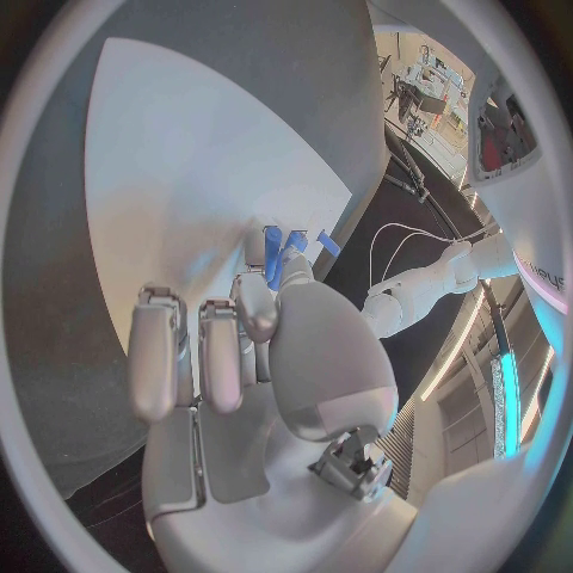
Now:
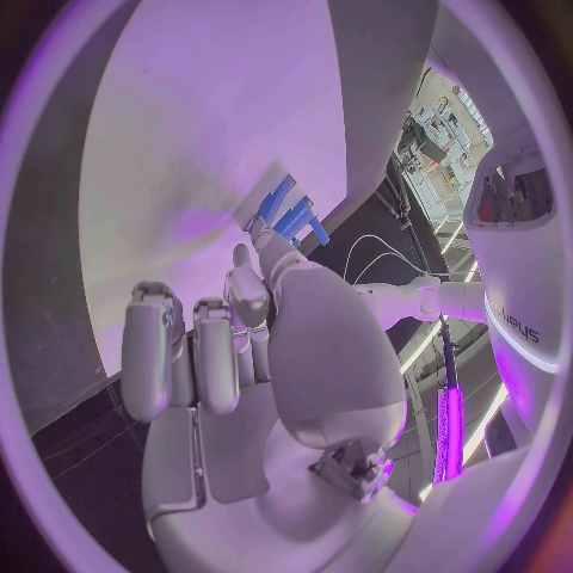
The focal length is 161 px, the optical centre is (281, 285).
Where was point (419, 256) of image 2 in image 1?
[445, 223]
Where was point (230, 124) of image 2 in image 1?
[201, 222]
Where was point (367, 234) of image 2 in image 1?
[384, 224]
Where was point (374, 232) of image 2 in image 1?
[391, 219]
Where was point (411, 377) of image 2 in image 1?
[467, 351]
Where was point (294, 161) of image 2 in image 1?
[273, 209]
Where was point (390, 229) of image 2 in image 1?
[409, 208]
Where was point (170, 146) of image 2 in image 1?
[164, 261]
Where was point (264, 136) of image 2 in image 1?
[234, 211]
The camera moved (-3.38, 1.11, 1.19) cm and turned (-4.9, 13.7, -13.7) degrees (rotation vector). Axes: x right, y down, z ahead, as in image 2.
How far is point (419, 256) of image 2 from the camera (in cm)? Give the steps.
Match in image 1: (445, 223)
Lens distortion: too large to triangulate
Estimated depth ≈ 57.9 cm
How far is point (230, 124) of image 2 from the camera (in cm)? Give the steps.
Match in image 1: (201, 222)
Lens distortion: too large to triangulate
Estimated depth ≈ 6.0 cm
